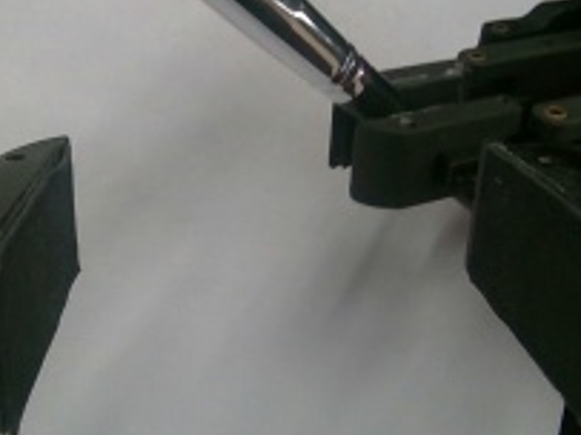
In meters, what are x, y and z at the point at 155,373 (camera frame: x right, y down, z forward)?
(-0.041, 0.047, 0.186)

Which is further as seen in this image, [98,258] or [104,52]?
[104,52]

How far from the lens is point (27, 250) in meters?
0.081

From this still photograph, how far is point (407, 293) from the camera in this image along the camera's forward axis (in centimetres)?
23.8

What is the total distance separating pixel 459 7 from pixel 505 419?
0.662 ft

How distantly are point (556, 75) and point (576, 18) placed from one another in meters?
0.026

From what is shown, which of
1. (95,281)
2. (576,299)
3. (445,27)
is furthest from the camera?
(445,27)

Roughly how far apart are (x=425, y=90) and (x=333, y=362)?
9.8cm

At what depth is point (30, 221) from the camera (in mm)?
81

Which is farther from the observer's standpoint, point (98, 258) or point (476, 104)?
point (98, 258)

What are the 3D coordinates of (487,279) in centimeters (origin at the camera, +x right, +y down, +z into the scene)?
(3.2, 1.0, 10.9)

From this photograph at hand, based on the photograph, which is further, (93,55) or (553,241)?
(93,55)

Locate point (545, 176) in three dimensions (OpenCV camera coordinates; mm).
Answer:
(36, -6, 93)

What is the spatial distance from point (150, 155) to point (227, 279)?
5.1 cm

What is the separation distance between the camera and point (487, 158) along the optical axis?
0.106 metres

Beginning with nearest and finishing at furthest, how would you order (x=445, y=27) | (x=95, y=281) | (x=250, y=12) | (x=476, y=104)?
(x=250, y=12) → (x=476, y=104) → (x=95, y=281) → (x=445, y=27)

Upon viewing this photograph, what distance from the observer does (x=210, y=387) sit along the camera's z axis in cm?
19.2

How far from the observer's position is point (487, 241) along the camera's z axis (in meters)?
0.108

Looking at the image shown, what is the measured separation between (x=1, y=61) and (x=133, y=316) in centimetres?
10.1

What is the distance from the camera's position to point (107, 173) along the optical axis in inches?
8.08

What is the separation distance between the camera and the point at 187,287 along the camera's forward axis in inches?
7.92

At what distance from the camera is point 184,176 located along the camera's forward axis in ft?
0.715

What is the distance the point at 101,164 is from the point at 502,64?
0.128 metres
